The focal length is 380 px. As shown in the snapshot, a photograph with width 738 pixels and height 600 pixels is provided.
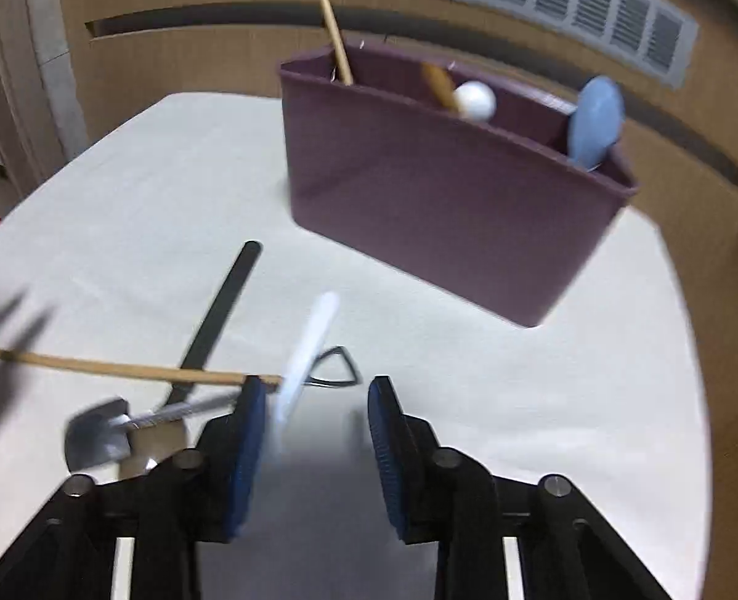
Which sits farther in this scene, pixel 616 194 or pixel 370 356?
pixel 370 356

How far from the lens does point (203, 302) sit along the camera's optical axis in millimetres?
193

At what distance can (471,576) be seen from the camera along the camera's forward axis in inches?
1.89

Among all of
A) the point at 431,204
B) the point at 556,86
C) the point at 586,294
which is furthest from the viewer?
the point at 556,86

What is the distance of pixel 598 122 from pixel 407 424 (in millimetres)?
179

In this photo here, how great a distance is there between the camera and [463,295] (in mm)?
216

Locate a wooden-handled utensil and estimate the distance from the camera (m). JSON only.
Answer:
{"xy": [440, 86], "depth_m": 0.138}

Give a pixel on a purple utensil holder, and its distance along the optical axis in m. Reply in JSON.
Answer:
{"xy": [450, 192], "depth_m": 0.173}

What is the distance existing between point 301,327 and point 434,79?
0.440 feet

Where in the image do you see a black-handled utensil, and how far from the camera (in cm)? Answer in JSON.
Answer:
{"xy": [222, 302], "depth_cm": 19.3}

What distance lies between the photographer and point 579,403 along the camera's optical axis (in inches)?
7.13

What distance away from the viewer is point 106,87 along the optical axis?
1.312ft

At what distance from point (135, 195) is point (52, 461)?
0.21 meters

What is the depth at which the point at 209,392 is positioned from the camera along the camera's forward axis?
0.527 ft

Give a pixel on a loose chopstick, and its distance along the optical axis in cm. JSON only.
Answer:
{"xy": [123, 367], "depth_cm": 15.7}

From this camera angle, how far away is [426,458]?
0.08 m

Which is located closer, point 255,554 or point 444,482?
point 444,482

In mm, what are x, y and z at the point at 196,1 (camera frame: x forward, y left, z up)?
(292, 180, 335)

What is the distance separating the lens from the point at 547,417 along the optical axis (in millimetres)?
174

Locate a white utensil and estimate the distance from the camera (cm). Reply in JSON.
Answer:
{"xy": [308, 345], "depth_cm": 18.5}

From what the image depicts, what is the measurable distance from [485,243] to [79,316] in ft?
0.75

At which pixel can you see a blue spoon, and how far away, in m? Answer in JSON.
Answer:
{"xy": [595, 120], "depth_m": 0.158}

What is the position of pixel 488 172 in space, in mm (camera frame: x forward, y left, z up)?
(156, -54, 55)
